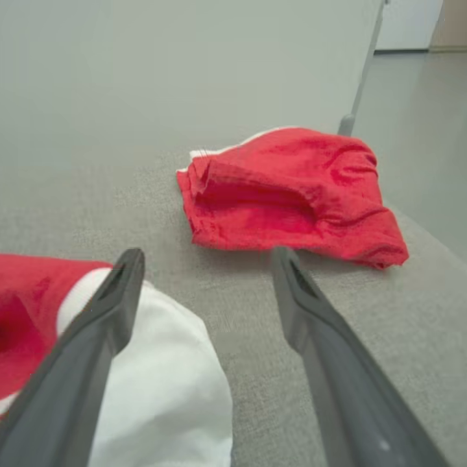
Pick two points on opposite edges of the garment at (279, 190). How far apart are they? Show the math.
Physical span: about 17.4 cm
Edge pixels: (177, 178), (382, 203)
Apparent span = sqrt((382 - 177)^2 + (203 - 178)^2) = 207 px
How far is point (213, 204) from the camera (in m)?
0.219
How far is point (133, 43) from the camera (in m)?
0.620
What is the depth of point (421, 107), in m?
1.898
